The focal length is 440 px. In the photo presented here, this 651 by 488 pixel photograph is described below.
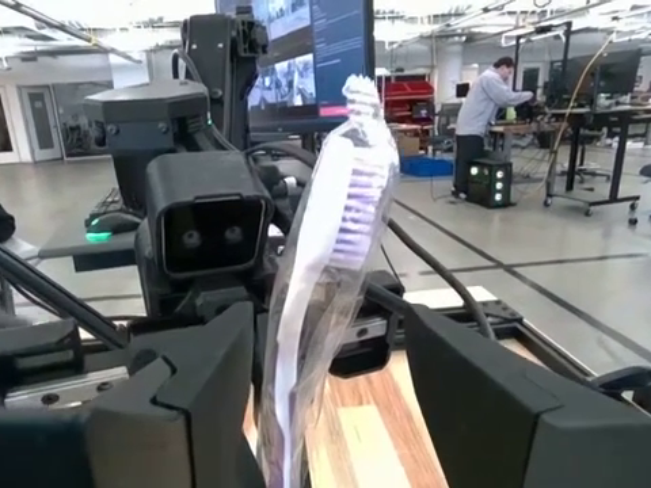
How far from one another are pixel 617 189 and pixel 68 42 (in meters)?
5.764

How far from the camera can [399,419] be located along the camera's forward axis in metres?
0.471

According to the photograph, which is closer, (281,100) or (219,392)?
(219,392)

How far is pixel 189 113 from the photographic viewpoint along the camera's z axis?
22.3cm

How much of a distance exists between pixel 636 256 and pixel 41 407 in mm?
4001

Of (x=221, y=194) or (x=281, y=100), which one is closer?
(x=221, y=194)

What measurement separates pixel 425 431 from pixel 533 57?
5.716 m

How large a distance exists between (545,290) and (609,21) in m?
3.752

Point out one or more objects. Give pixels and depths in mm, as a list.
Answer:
- wrapped brush [337, 232]: 103 mm

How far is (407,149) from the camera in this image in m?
5.768

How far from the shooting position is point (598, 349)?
222.6 centimetres

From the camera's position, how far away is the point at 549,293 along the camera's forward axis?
2838 millimetres

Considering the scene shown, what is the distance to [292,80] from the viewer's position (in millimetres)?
1010

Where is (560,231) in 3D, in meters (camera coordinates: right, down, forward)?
(2.049, -0.112, 4.039)

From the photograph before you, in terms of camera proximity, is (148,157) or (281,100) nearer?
(148,157)

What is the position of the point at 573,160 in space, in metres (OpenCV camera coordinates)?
(2.558, -0.867, 4.800)

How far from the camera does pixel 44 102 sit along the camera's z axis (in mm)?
4502

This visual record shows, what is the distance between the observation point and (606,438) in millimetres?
50
